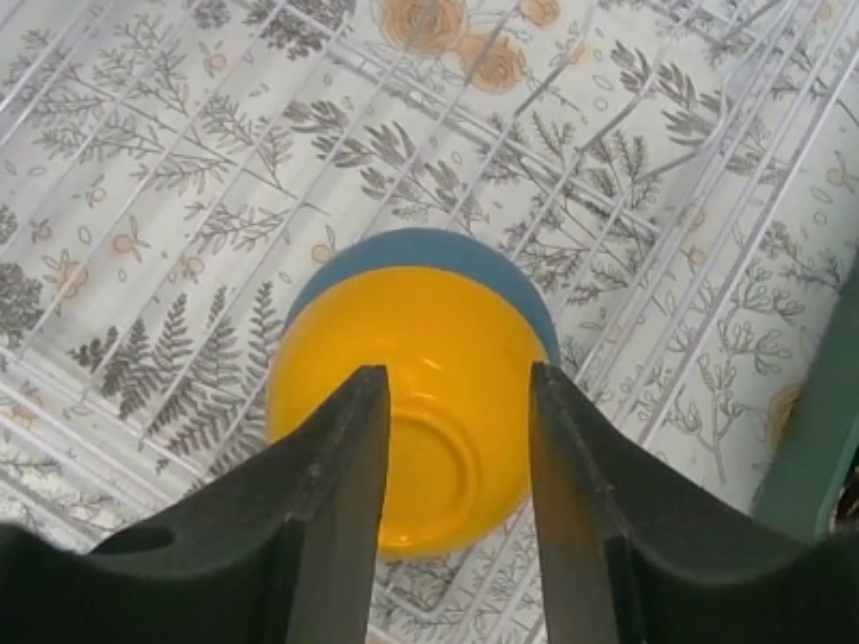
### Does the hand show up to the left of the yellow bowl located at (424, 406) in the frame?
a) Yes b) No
b

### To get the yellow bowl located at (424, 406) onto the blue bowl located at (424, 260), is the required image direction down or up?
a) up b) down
a

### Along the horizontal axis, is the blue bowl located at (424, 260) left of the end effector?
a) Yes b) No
a

